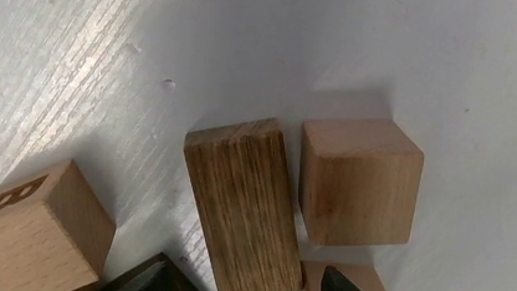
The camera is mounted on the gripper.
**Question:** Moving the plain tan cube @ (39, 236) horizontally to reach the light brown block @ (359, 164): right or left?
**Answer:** right

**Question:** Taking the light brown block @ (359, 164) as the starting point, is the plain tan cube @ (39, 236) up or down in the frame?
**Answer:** down

